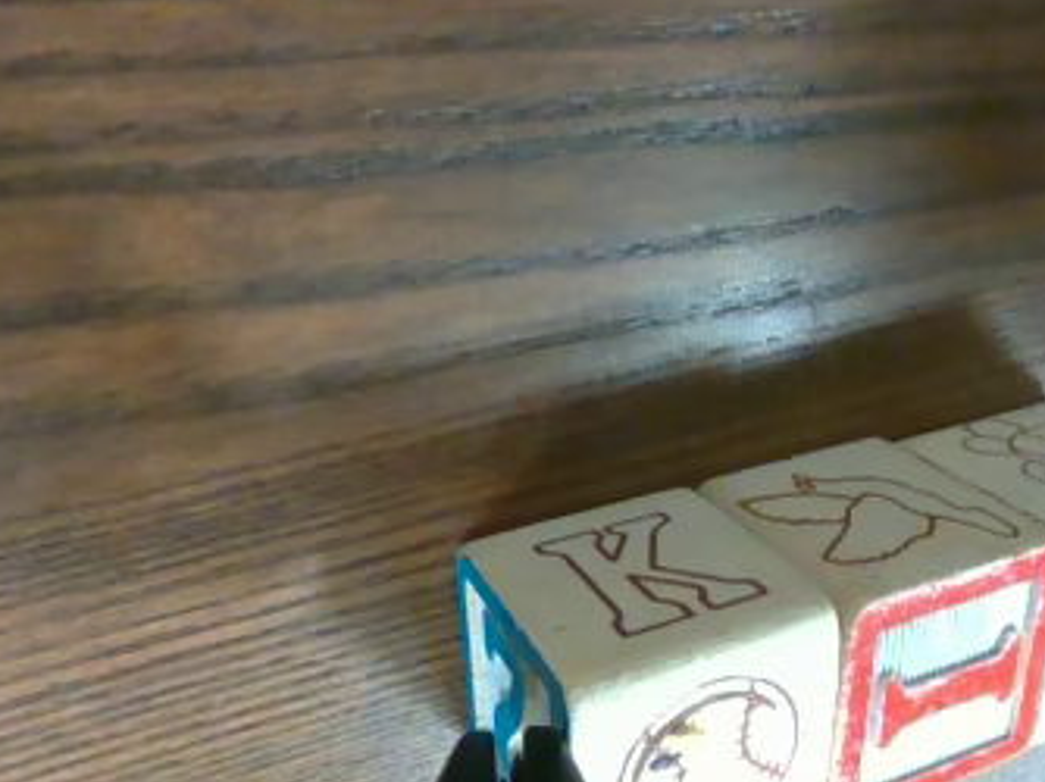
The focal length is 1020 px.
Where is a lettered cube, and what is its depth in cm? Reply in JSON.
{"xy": [937, 564], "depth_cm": 10.7}
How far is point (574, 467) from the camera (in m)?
0.12
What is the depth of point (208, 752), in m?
0.11
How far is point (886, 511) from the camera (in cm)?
11.8
